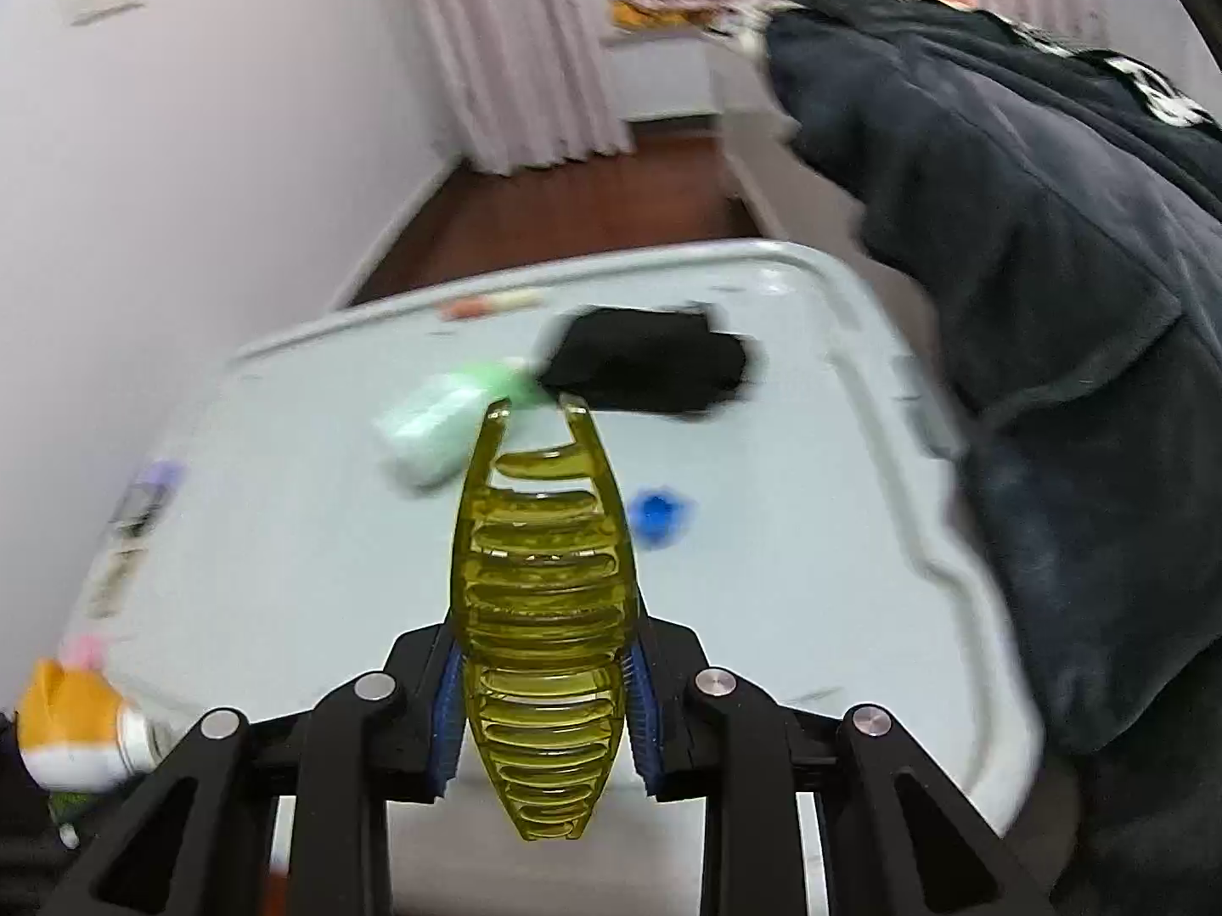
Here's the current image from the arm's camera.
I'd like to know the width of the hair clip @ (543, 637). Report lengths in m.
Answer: Maybe 0.034m.
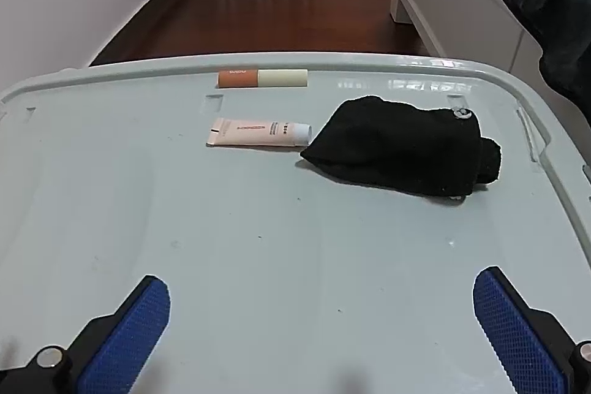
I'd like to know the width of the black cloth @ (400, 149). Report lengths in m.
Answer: Maybe 0.062m.
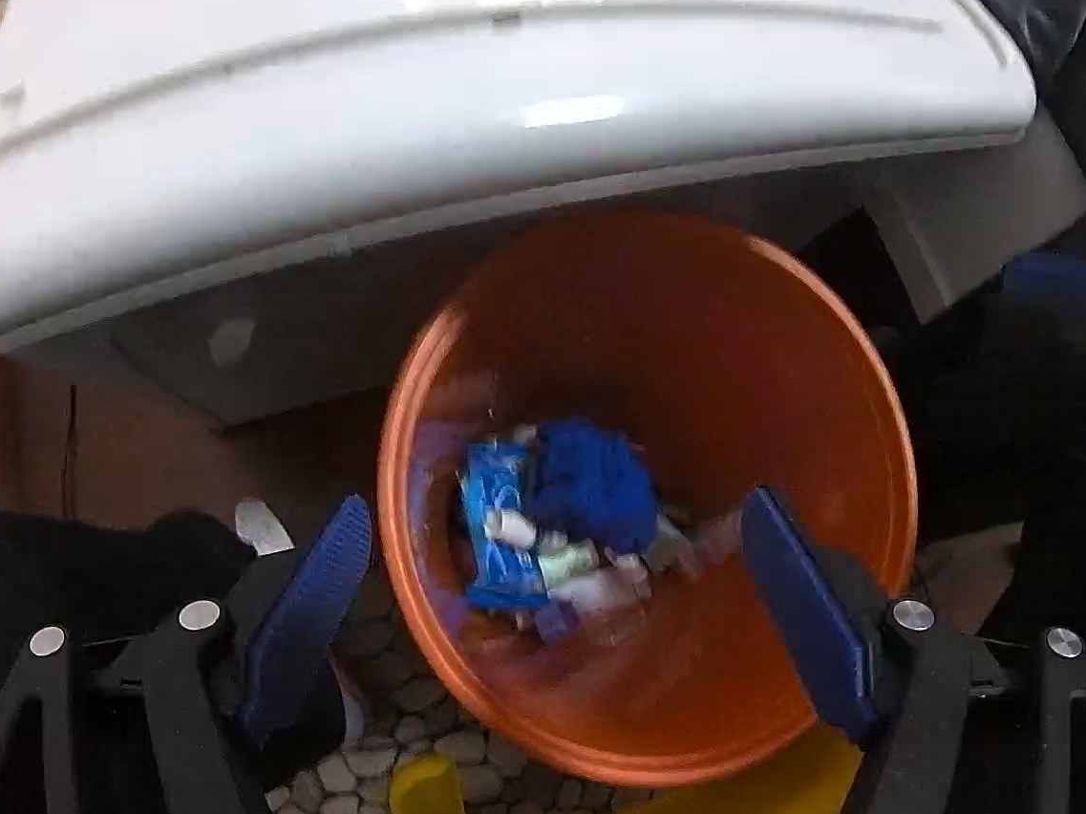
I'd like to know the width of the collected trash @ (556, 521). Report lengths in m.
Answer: Maybe 0.130m.
